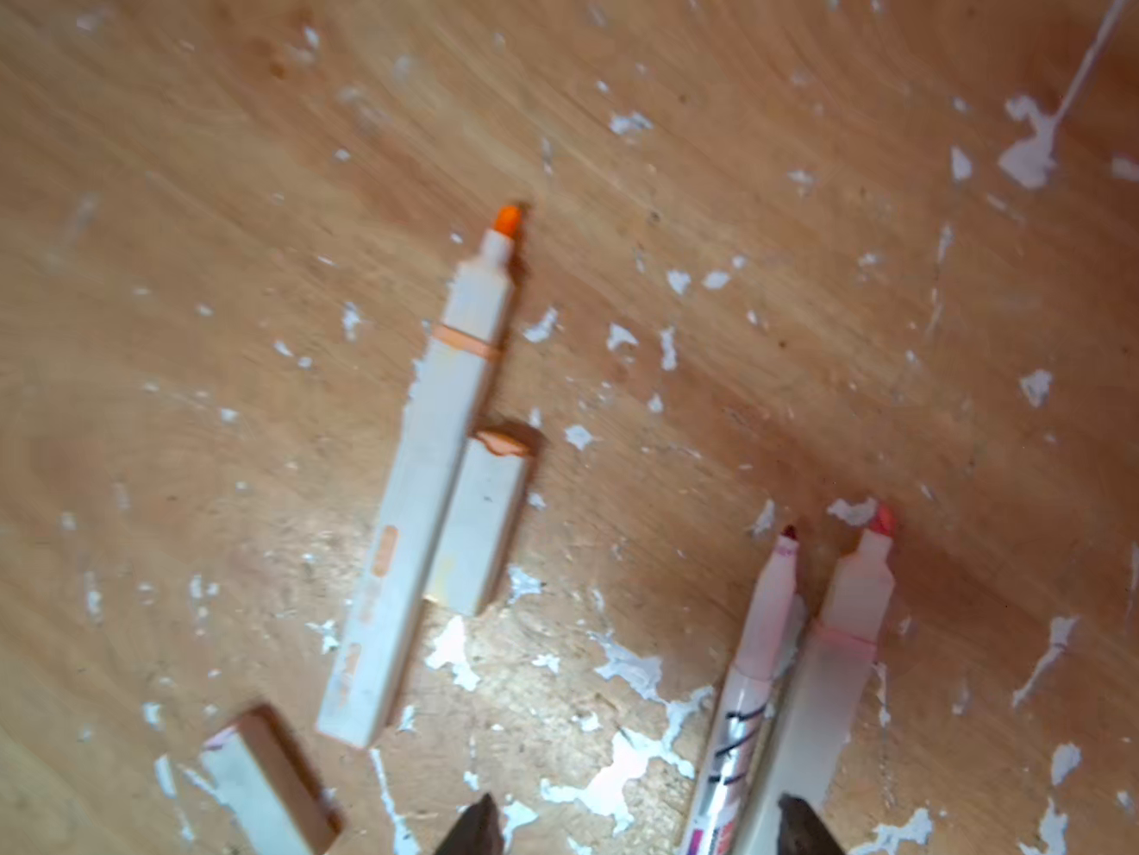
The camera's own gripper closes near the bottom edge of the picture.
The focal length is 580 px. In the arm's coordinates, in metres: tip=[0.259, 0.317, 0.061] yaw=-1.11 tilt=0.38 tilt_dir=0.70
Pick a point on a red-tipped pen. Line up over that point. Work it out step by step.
Red-tipped pen: pixel (840, 644)
Spot straight below the gripper: (650, 704)
Gap right in the image ≈ 0.042 m
Gap up in the image ≈ 0.018 m
Image right, in the arm's axes = (cos(yaw), sin(yaw)) = (cos(-1.11), sin(-1.11)) = (0.445, -0.896)
Image up, in the arm's axes = (-sin(yaw), cos(yaw)) = (0.896, 0.445)
Move = gap right × image right + gap up × image up = 0.042 × (0.445, -0.896) + 0.018 × (0.896, 0.445) = (0.035, -0.030) m
Goal = tip + move = (0.259, 0.317) + (0.035, -0.030) = (0.294, 0.287) m
Distance to move = √(0.035² + (-0.030)²) = 0.046 m
Lined up to begin with (within 0.02 m)? 0.046 ≥ 0.02, so no
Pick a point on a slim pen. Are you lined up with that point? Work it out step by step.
Slim pen: pixel (756, 661)
Spot straight below the gripper: (650, 704)
Gap right in the image ≈ 0.024 m
Gap up in the image ≈ 0.014 m
Image right, in the arm's axes = (cos(yaw), sin(yaw)) = (cos(-1.11), sin(-1.11)) = (0.445, -0.896)
Image up, in the arm's axes = (-sin(yaw), cos(yaw)) = (0.896, 0.445)
Move = gap right × image right + gap up × image up = 0.024 × (0.445, -0.896) + 0.014 × (0.896, 0.445) = (0.023, -0.015) m
Goal = tip + move = (0.259, 0.317) + (0.023, -0.015) = (0.282, 0.302) m
Distance to move = √(0.023² + (-0.015)²) = 0.027 m
Lined up (within 0.02 m)? 0.027 ≥ 0.02, so no
